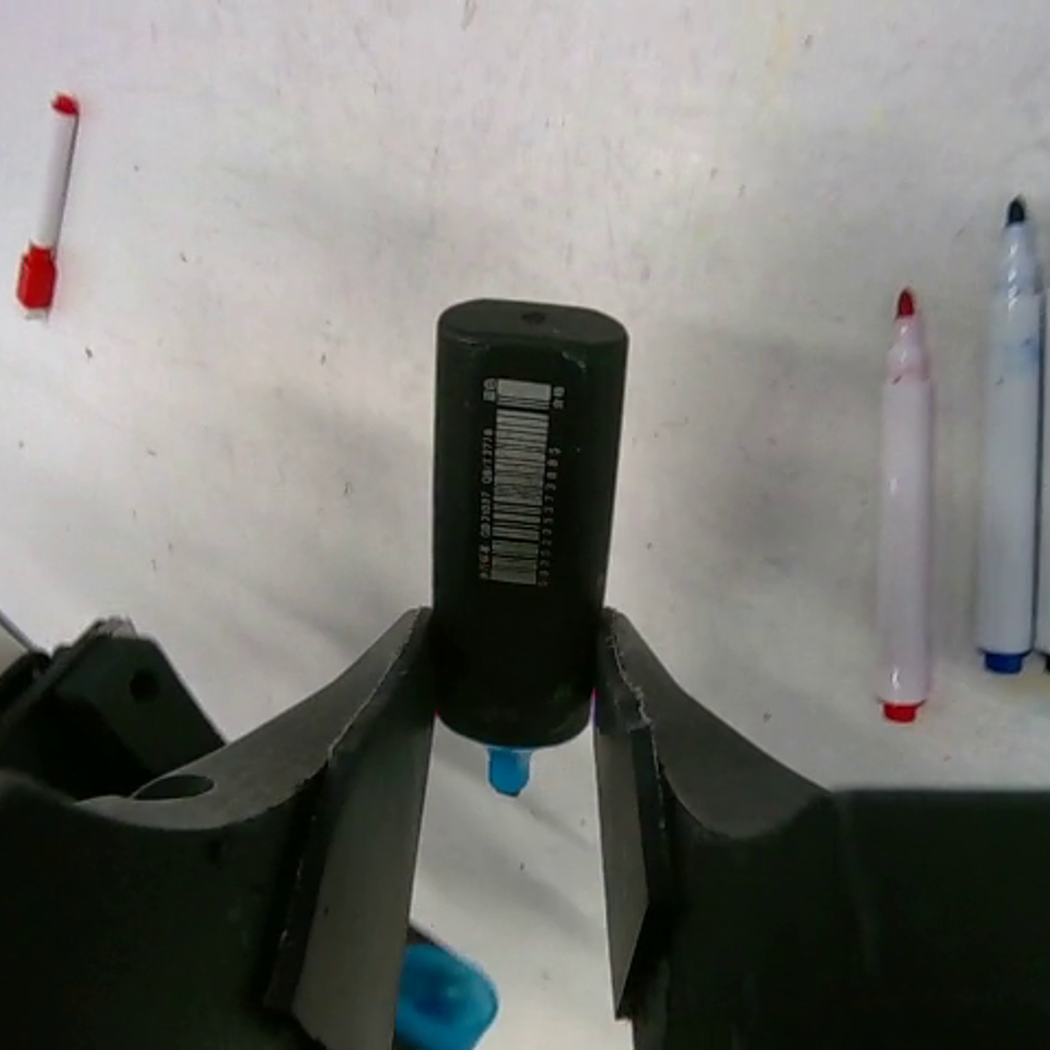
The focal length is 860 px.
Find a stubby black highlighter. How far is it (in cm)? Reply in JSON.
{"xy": [532, 372], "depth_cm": 10.9}
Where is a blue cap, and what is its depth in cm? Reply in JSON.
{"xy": [449, 1005], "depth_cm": 19.4}
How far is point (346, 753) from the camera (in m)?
0.09
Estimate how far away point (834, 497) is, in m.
0.19
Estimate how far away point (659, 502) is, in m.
0.22
